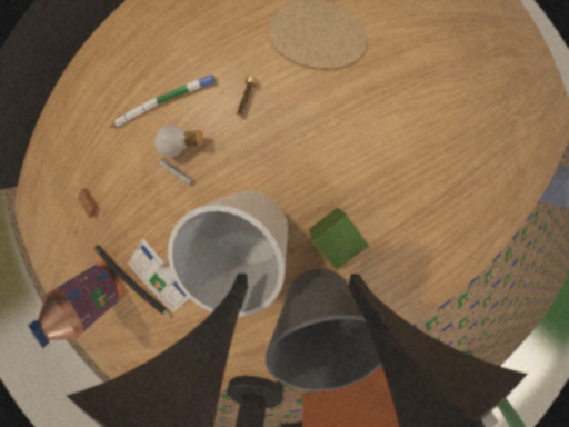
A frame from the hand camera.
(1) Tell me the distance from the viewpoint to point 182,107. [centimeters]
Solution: I'd estimate 16.4cm.
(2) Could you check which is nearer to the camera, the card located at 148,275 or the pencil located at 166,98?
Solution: The pencil is nearer the lens.
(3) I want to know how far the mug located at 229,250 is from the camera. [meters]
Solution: It's roughly 0.186m from the lens.
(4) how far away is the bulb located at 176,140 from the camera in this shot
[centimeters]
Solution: About 14.7cm from the camera.
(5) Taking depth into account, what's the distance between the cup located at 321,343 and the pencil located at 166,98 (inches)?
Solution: Looks like 11.1in.
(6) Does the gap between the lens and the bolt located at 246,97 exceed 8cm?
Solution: Yes.
